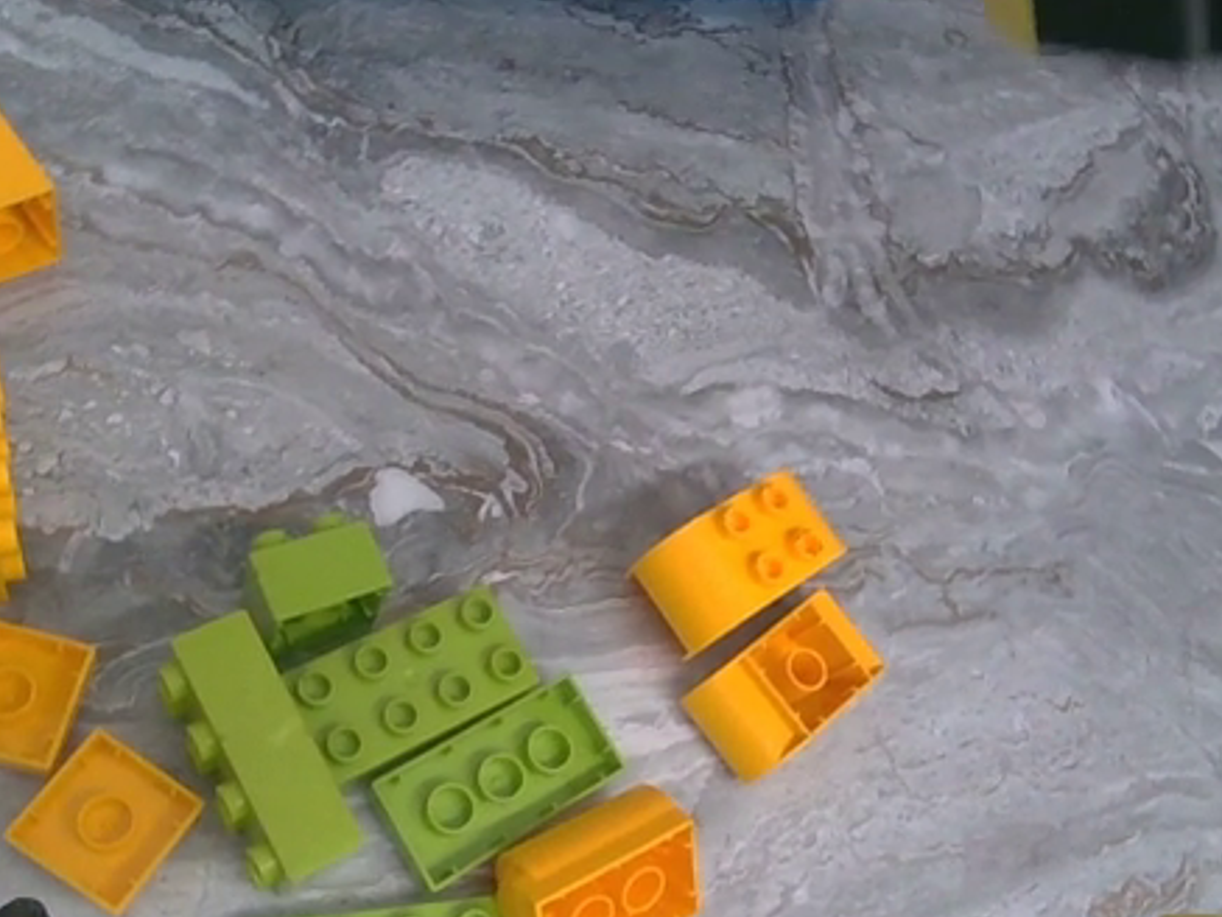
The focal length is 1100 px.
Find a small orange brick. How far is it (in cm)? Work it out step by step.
Pixel: (107, 814)
Edge pixels: (52, 783), (161, 861)
Apparent size = sqrt((161 - 52)**2 + (861 - 783)**2) = 134 px
Real size ~ 3.2 cm
Depth = focal length * real size / apparent size = 1100 * 3.2 / 134 = 26.3 cm
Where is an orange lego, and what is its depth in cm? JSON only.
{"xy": [599, 884], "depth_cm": 27.1}
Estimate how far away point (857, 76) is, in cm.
47.8
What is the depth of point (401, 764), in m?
0.29
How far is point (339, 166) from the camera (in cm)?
36.7
